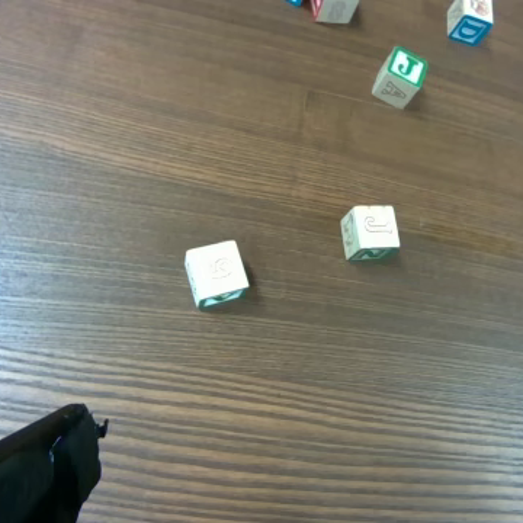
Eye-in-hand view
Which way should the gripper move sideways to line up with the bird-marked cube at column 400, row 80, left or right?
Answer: Right.
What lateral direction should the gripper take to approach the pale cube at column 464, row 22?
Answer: Right.
